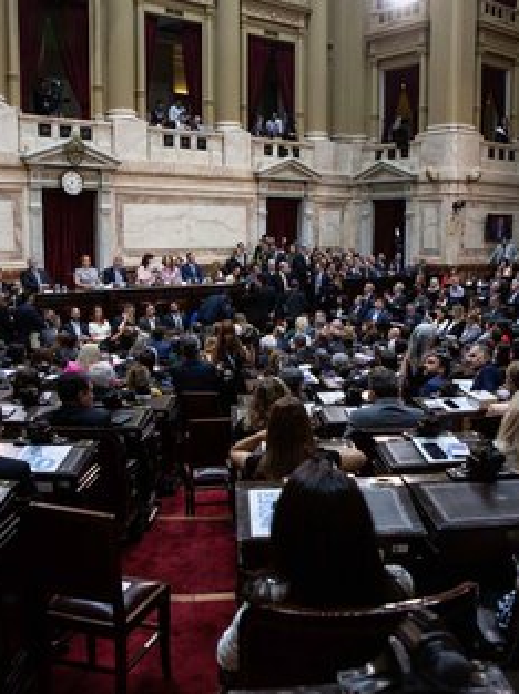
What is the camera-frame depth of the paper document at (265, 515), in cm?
310.2
